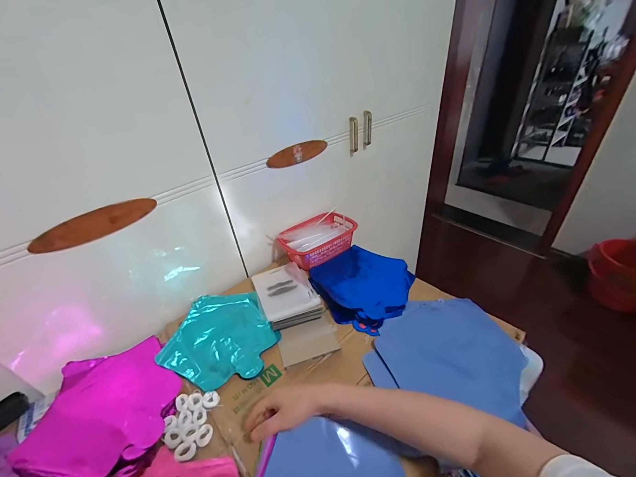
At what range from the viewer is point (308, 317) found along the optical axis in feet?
1.99

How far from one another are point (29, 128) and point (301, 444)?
75.4cm

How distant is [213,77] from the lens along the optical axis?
66.3cm

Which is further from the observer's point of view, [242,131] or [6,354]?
[242,131]

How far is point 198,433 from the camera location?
0.44m

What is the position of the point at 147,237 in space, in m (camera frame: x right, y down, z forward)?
(-0.381, -0.003, 0.610)

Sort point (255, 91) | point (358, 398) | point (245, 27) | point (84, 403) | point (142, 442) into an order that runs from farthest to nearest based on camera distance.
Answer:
1. point (255, 91)
2. point (245, 27)
3. point (84, 403)
4. point (142, 442)
5. point (358, 398)

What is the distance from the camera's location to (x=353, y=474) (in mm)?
376

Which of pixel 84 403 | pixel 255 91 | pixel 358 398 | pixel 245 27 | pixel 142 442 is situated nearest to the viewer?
pixel 358 398

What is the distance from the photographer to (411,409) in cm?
35.5

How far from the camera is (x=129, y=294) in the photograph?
23.32 inches

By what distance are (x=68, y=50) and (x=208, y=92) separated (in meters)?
0.26

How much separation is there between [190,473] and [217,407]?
91 millimetres

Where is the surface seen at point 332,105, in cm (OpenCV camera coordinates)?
(4.0, -37.5, 77.0)

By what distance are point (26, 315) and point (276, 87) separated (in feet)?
2.30

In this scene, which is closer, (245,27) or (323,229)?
(245,27)

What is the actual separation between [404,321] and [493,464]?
295 mm

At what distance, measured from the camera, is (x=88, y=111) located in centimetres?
57.9

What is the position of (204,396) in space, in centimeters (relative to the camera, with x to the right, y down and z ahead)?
(-20.0, 27.9, 48.1)

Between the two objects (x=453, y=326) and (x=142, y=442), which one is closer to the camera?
(x=142, y=442)

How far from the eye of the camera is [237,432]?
1.443 feet

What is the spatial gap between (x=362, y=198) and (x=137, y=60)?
1.05 metres

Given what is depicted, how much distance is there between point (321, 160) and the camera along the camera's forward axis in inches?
56.45
